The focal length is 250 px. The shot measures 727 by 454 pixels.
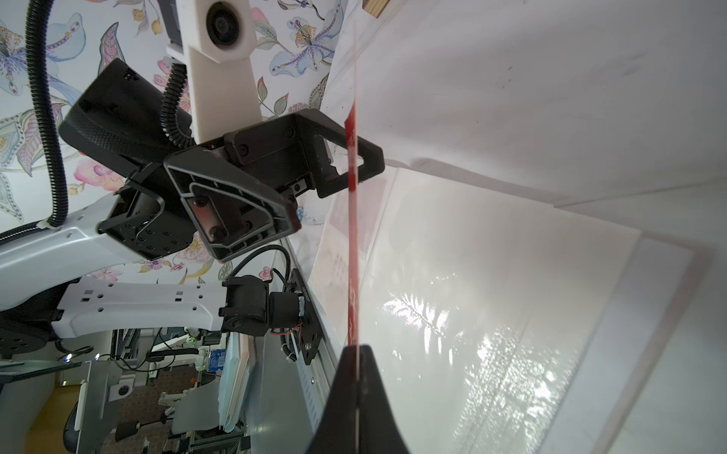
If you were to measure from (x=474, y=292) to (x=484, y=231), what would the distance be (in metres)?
0.045

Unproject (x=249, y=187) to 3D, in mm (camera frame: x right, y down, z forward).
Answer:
(-51, -14, 122)

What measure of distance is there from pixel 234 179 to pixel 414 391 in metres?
0.226

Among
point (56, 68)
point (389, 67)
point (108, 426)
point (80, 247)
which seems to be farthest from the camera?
point (108, 426)

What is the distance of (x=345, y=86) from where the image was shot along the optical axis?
1.716ft

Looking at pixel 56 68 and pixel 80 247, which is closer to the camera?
pixel 80 247

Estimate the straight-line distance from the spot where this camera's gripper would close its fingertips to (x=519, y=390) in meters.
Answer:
0.134

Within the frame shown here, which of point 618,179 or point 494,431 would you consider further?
point 494,431

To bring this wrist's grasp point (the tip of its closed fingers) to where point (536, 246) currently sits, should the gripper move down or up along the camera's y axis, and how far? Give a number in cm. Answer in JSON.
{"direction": "up", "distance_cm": 3.3}

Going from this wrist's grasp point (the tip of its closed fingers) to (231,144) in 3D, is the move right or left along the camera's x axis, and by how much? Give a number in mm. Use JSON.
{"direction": "left", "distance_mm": 76}

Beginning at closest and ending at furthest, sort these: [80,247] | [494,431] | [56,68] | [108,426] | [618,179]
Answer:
1. [618,179]
2. [494,431]
3. [80,247]
4. [56,68]
5. [108,426]

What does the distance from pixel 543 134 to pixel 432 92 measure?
140 mm

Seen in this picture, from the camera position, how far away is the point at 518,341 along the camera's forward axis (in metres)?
0.166

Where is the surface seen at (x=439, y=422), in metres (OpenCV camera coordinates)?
(0.068, 0.154, 0.205)

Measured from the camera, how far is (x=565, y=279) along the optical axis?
15.1cm

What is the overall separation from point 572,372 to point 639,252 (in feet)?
0.226

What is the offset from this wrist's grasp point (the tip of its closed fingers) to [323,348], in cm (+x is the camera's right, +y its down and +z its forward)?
(-5.4, 14.9, 32.2)

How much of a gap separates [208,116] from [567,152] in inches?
9.00

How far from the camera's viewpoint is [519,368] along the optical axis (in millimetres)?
164

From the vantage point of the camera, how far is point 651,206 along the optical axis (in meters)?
0.128

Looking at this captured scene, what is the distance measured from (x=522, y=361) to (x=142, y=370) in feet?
3.079

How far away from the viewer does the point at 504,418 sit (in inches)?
6.54

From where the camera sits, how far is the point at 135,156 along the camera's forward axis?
0.587ft

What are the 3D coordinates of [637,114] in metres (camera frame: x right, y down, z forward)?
(0.154, -0.053, 0.138)

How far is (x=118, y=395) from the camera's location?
69.2 centimetres

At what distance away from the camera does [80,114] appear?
160mm

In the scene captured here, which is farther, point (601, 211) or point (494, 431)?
point (494, 431)
